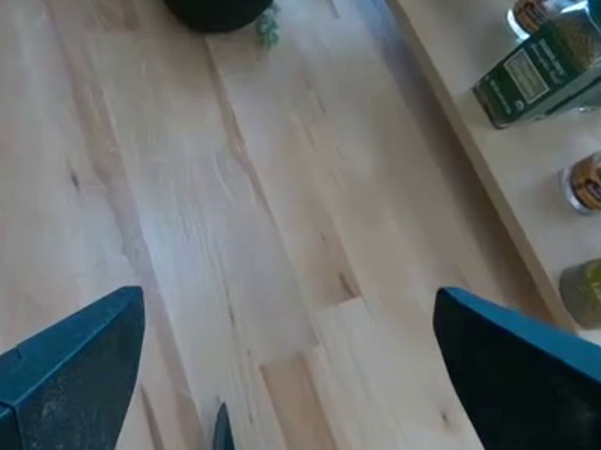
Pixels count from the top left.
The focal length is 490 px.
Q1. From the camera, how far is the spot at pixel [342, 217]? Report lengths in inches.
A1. 14.0 in

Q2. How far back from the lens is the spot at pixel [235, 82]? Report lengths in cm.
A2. 36.0 cm

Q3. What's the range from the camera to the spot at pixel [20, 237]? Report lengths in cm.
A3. 26.0 cm

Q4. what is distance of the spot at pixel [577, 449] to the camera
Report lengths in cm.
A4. 7.2 cm

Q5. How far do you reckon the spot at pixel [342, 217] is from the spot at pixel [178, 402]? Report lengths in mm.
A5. 168 mm

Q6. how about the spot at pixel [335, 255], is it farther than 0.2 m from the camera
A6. Yes

